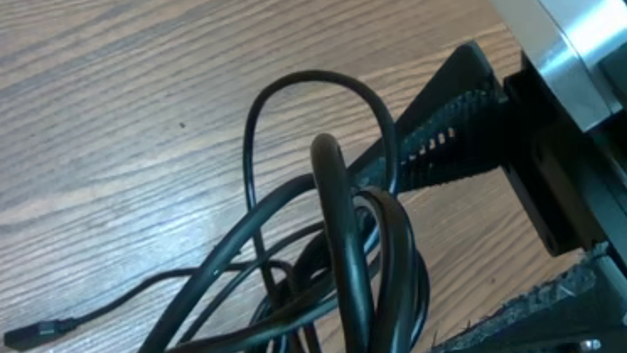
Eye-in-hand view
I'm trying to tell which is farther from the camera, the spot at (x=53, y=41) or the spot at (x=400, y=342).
The spot at (x=53, y=41)

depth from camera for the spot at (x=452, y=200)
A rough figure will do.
18 in

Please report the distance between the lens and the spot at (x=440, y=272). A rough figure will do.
17 in

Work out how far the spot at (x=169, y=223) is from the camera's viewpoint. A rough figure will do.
15 in

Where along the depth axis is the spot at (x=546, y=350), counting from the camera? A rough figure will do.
7 in

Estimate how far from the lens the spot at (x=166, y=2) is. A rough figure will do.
18 in

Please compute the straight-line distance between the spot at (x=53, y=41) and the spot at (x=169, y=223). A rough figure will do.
6 in

